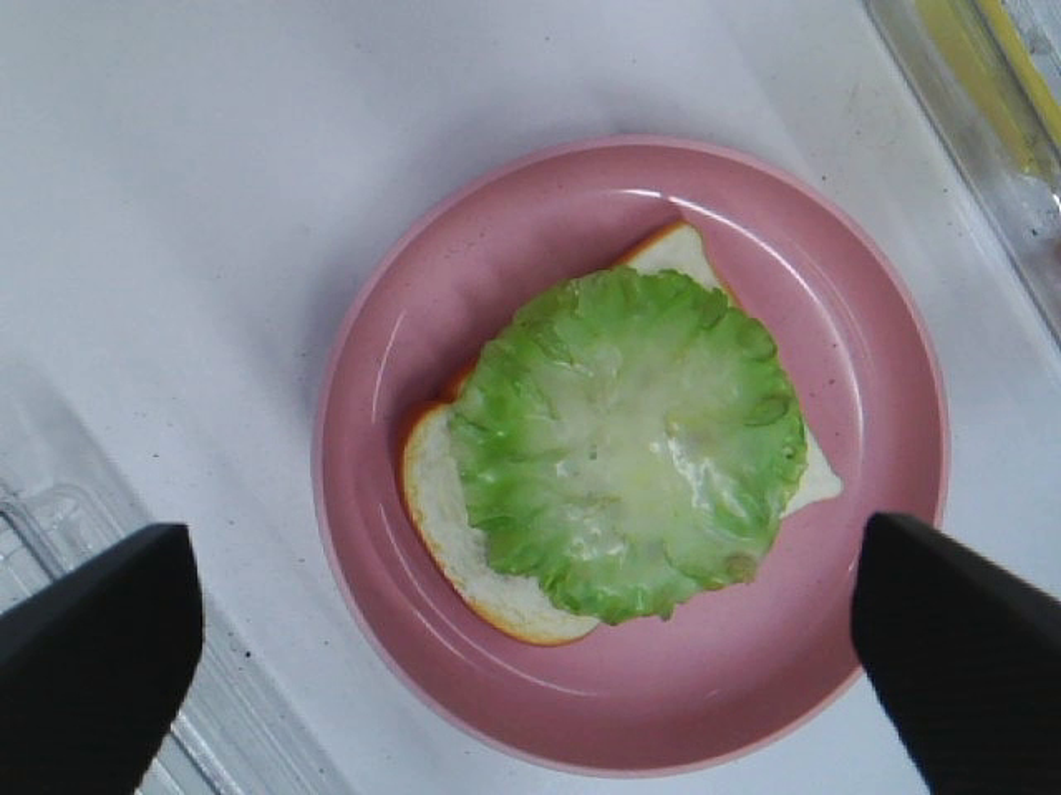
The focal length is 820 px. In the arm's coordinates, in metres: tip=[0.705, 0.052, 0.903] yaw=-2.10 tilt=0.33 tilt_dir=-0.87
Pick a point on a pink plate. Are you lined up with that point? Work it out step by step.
Pink plate: pixel (357, 381)
Spot straight below the gripper: (468, 439)
Gap right in the picture ≈ -0.035 m
Gap up in the picture ≈ 0.017 m
Picture right, in the arm's axes = (cos(yaw), sin(yaw)) = (cos(-2.10), sin(-2.10)) = (-0.505, -0.863)
Picture up, in the arm's axes = (-sin(yaw), cos(yaw)) = (0.863, -0.505)
Move = gap right · picture right + gap up · picture up = -0.035 · (-0.505, -0.863) + 0.017 · (0.863, -0.505) = (0.032, 0.022) m
Target = tip + move = (0.705, 0.052) + (0.032, 0.022) = (0.737, 0.074) m
Length of the move = √(0.032² + 0.022²) = 0.039 m
Lined up (within 0.02 m)? 0.039 ≥ 0.02, so no
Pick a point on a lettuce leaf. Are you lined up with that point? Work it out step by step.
Lettuce leaf: pixel (629, 441)
Spot straight below the gripper: (468, 439)
Gap right in the picture ≈ 0.052 m
Gap up in the picture ≈ -0.001 m
Picture right, in the arm's axes = (cos(yaw), sin(yaw)) = (cos(-2.10), sin(-2.10)) = (-0.505, -0.863)
Picture up, in the arm's axes = (-sin(yaw), cos(yaw)) = (0.863, -0.505)
Move = gap right · picture right + gap up · picture up = 0.052 · (-0.505, -0.863) + (-0.001) · (0.863, -0.505) = (-0.027, -0.044) m
Target = tip + move = (0.705, 0.052) + (-0.027, -0.044) = (0.678, 0.008) m
Length of the move = √((-0.027)² + (-0.044)²) = 0.052 m
Lined up (within 0.02 m)? 0.052 ≥ 0.02, so no
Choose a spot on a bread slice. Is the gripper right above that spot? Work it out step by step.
Bread slice: pixel (435, 499)
Spot straight below the gripper: (468, 439)
Gap right in the picture ≈ -0.010 m
Gap up in the picture ≈ -0.021 m
Picture right, in the arm's axes = (cos(yaw), sin(yaw)) = (cos(-2.10), sin(-2.10)) = (-0.505, -0.863)
Picture up, in the arm's axes = (-sin(yaw), cos(yaw)) = (0.863, -0.505)
Move = gap right · picture right + gap up · picture up = -0.010 · (-0.505, -0.863) + (-0.021) · (0.863, -0.505) = (-0.013, 0.019) m
Target = tip + move = (0.705, 0.052) + (-0.013, 0.019) = (0.692, 0.071) m
Length of the move = √((-0.013)² + 0.019²) = 0.023 m
Lined up (within 0.02 m)? 0.023 ≥ 0.02, so no
